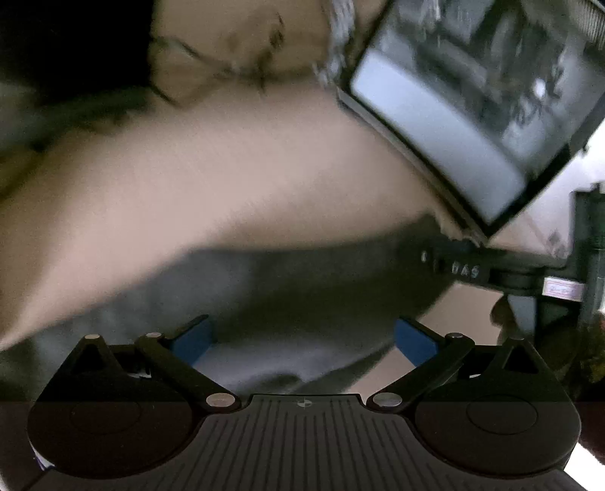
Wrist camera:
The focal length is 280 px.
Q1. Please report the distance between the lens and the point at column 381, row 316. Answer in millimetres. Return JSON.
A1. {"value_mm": 227}

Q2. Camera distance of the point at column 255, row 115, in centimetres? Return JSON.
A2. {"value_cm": 33.8}

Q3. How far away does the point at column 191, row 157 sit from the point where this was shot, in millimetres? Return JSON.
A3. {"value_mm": 261}

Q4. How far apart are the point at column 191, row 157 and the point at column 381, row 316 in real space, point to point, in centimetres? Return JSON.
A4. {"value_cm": 23.6}

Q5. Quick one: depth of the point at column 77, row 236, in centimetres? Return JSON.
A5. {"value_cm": 17.4}

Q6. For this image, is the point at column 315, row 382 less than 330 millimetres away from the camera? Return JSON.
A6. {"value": true}

